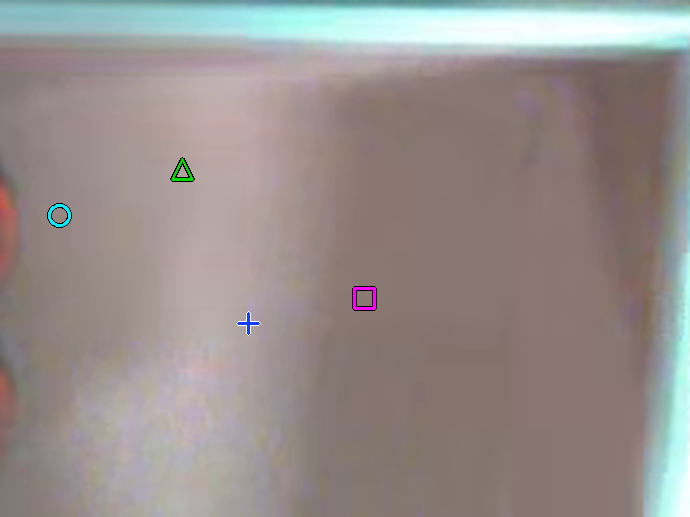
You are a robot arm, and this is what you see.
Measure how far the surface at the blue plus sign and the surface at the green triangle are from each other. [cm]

4.0 cm

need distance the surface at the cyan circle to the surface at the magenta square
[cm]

7.6 cm

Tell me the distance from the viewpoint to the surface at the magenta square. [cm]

21.7 cm

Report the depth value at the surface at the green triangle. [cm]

21.1 cm

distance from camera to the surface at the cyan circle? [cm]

21.0 cm

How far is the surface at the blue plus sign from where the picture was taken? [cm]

21.5 cm

